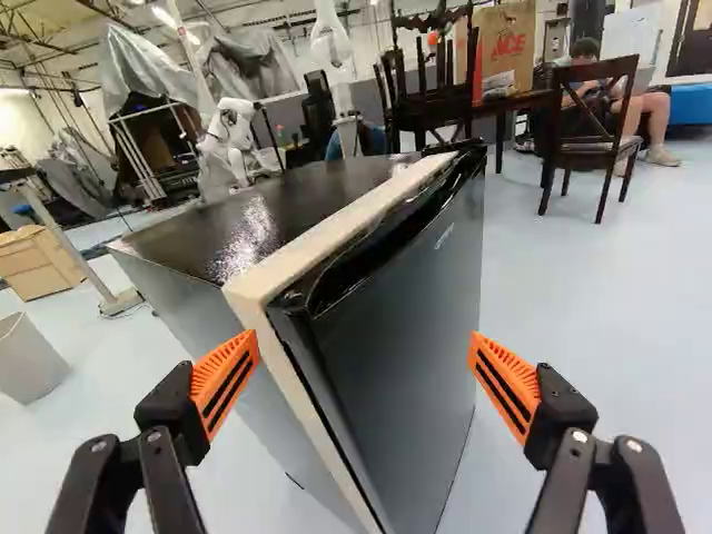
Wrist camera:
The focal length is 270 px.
please estimate depth for the fridge at (388, 334)
In cm, please.
Answer:
25.5cm
What is the true 3D distance from the surface at (381, 279) to the fridge at (388, 334) (cm)?
Answer:
6.2cm
Need to know the nearer one: the surface at (213, 105) or the surface at (381, 279).
Answer:
The surface at (381, 279)
Taking depth into account, what's the distance between the surface at (447, 337) and the surface at (454, 159) (cm)?
Answer:
27.6cm
When you look at this picture and think about how far things are from the camera, which would you say is nearer, the surface at (447, 337) or the surface at (326, 45)?
Answer:
The surface at (447, 337)
camera to the surface at (636, 323) longer than camera to the surface at (454, 159)?
Answer:
Yes
